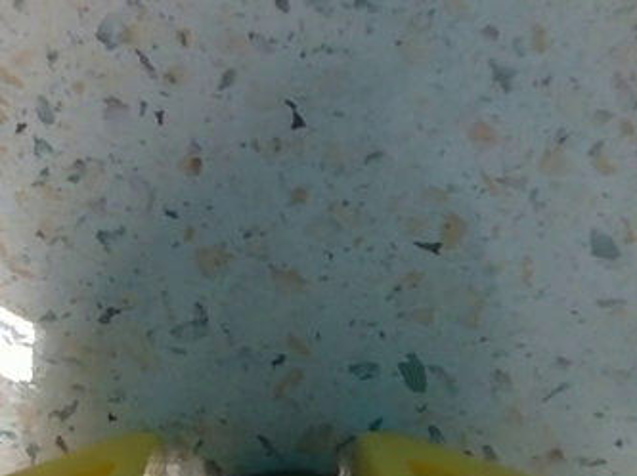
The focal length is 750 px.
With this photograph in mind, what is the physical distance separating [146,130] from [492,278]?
0.141 ft

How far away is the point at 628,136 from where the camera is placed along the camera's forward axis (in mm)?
85

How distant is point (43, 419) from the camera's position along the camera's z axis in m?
0.091

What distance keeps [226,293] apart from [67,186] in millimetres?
22

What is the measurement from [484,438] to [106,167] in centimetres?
5.6

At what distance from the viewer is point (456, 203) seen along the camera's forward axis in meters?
0.086

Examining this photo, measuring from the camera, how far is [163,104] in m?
0.081

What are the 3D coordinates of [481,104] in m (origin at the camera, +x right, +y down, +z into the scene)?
(0.018, -0.015, 0.083)

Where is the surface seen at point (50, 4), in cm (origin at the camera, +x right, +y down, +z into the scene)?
(-2.9, -2.5, 7.7)

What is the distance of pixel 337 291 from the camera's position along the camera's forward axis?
8.9 centimetres

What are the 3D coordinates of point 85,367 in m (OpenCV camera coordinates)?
(-0.028, 0.016, 0.089)

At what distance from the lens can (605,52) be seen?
82 millimetres

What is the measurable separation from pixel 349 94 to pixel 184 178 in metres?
0.021

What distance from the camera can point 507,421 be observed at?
0.095 m

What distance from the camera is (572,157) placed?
0.281ft

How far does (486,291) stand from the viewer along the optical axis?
90 mm

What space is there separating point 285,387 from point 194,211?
0.025 meters
